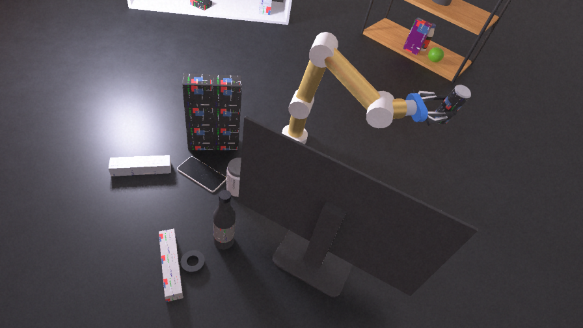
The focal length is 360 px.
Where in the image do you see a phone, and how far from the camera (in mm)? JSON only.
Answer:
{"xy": [202, 174], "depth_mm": 1221}

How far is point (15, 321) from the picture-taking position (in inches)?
33.87

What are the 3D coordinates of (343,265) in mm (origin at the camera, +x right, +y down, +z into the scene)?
(156, 301, 1076)

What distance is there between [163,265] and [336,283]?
0.48 m

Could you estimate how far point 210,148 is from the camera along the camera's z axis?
1.30m

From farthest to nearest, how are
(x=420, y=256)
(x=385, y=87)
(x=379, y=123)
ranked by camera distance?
1. (x=385, y=87)
2. (x=379, y=123)
3. (x=420, y=256)

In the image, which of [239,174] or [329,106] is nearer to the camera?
[239,174]

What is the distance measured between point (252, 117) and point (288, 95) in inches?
8.90

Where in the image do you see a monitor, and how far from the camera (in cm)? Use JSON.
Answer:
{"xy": [365, 205], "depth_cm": 83.0}

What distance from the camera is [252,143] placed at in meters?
0.88

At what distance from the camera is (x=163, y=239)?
1.01 m

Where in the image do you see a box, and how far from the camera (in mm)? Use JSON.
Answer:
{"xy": [170, 265], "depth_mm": 968}

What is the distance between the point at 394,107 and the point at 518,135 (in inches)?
37.66

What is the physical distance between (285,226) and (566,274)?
0.95 m

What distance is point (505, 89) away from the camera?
6.228 ft

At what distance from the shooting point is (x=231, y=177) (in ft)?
3.68

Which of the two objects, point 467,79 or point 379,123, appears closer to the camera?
point 379,123

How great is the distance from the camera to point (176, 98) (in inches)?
57.57

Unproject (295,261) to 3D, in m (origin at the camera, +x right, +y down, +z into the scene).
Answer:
(0.010, 0.287, 1.059)

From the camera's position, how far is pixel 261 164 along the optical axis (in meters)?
0.92
